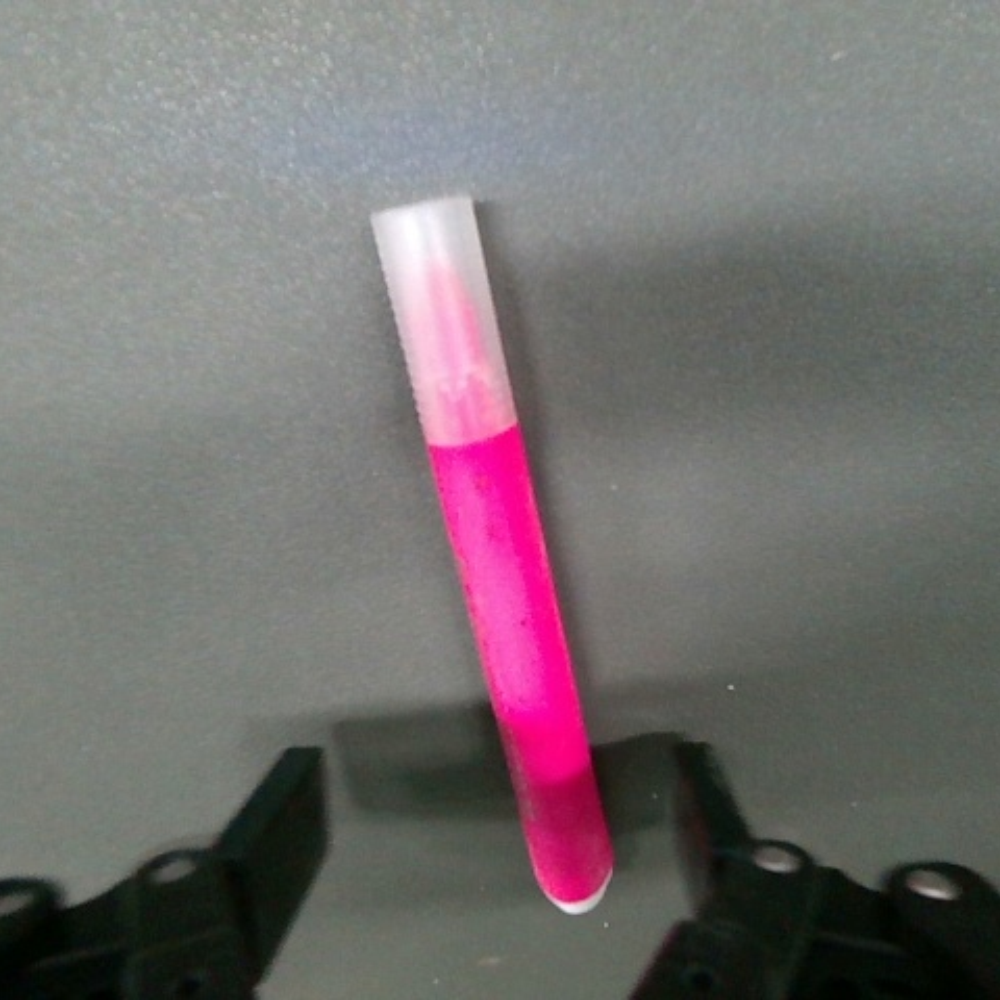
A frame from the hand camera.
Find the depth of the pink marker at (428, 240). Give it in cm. Roughly 12.2 cm
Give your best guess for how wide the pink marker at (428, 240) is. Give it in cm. Roughly 1.5 cm
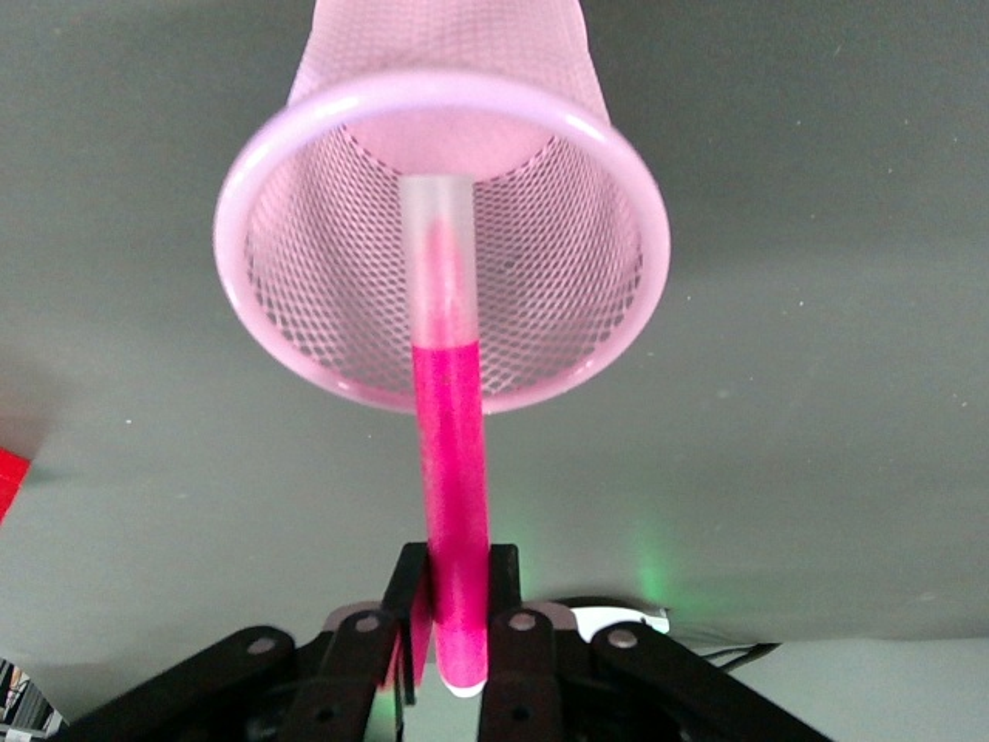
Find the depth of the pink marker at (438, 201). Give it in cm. Roughly 12.0 cm
